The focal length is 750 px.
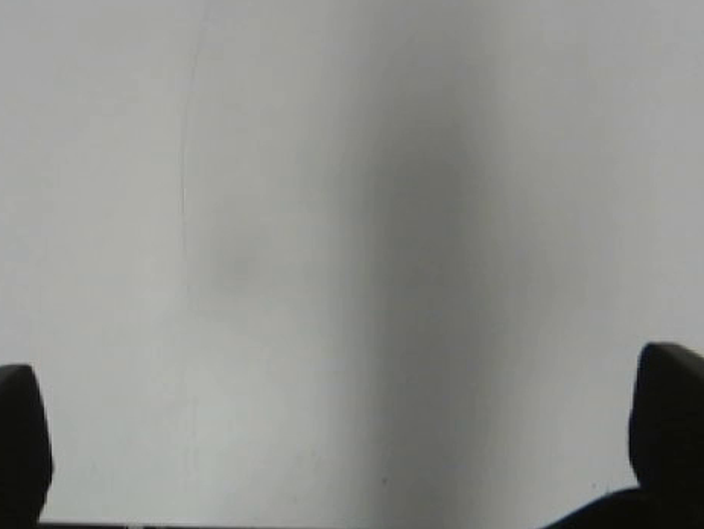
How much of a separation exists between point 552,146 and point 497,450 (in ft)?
0.411

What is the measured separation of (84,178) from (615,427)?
236 mm

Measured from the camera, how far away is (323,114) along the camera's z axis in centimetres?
29.8

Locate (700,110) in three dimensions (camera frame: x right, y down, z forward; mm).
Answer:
(140, -62, 305)

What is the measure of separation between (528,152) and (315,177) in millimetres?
86

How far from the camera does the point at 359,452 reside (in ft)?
1.005

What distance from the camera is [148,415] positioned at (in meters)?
0.301

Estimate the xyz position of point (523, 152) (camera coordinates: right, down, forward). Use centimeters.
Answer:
(6.9, -4.5, 30.3)

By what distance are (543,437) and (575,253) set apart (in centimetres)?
7.6

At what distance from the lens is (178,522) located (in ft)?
1.000

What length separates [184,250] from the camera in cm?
29.8

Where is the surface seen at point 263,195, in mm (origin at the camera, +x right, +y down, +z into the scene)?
(-35, -28, 299)

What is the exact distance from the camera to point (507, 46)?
300 millimetres

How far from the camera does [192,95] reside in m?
0.295

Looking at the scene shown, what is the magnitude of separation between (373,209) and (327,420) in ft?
0.286

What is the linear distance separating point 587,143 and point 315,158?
110 millimetres

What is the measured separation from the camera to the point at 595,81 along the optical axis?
0.302m

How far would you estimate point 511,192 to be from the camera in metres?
0.303
